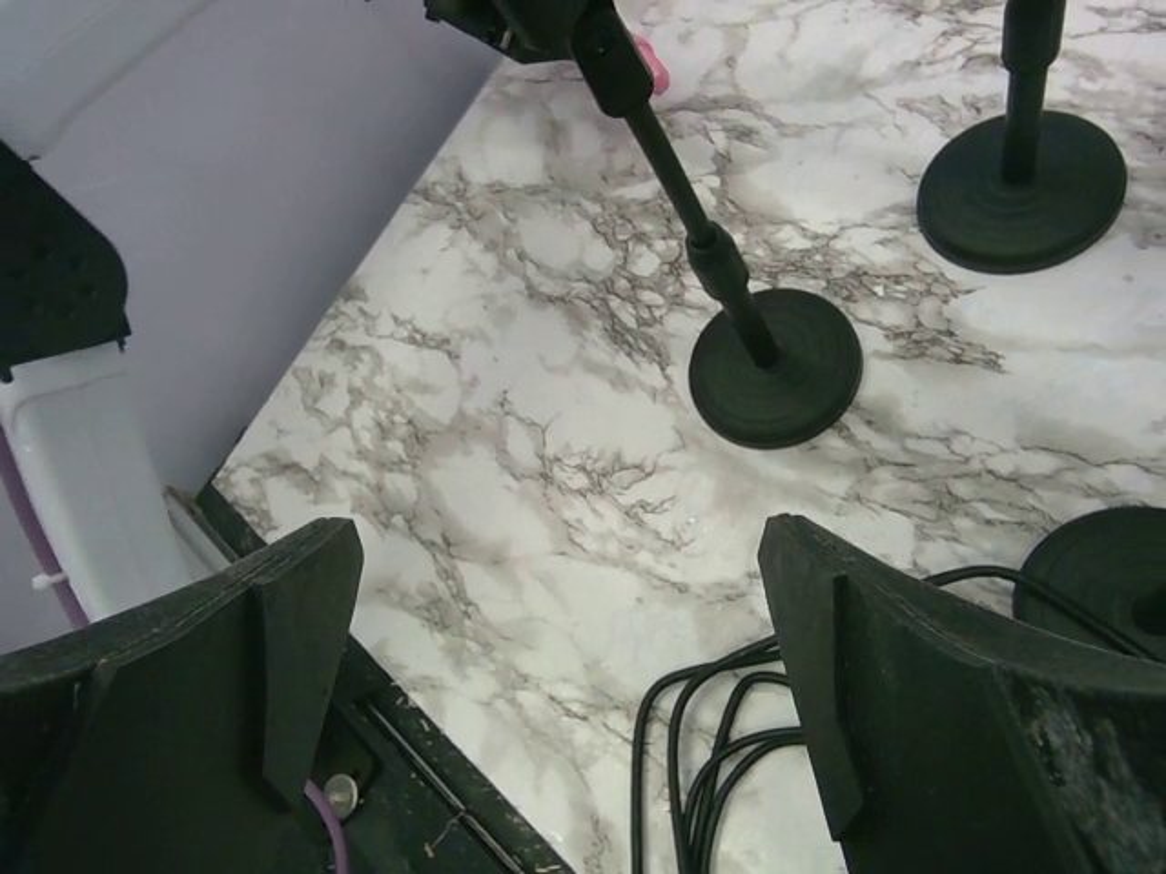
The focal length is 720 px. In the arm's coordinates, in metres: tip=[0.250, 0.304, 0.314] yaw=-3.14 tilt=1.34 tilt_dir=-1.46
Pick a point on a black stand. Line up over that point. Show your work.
Black stand: pixel (1022, 192)
Where the gripper would land: (809, 686)
Error right in the image ≈ 0.166 m
Error up in the image ≈ 0.265 m
Image right, in the arm's axes = (cos(yaw), sin(yaw)) = (cos(-3.14), sin(-3.14)) = (-1.000, -0.002)
Image up, in the arm's axes = (-sin(yaw), cos(yaw)) = (0.002, -1.000)
Move = error right * image right + error up * image up = 0.166 * (-1.000, -0.002) + 0.265 * (0.002, -1.000) = (-0.165, -0.265) m
Goal = tip + move = (0.250, 0.304) + (-0.165, -0.265) = (0.085, 0.039) m
Length of the move = sqrt((-0.165)^2 + (-0.265)^2) = 0.312 m
Lined up before moving (within 0.02 m)? 0.312 >= 0.02, so no
